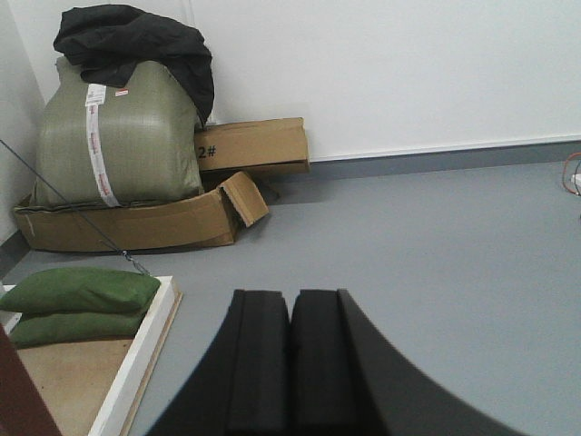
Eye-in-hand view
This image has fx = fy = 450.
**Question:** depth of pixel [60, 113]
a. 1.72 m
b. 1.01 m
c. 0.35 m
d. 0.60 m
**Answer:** a. 1.72 m

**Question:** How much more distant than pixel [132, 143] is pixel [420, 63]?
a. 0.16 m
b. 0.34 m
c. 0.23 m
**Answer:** b. 0.34 m

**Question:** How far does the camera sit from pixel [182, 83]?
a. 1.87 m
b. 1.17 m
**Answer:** a. 1.87 m

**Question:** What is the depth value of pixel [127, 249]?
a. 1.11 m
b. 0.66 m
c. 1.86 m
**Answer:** c. 1.86 m

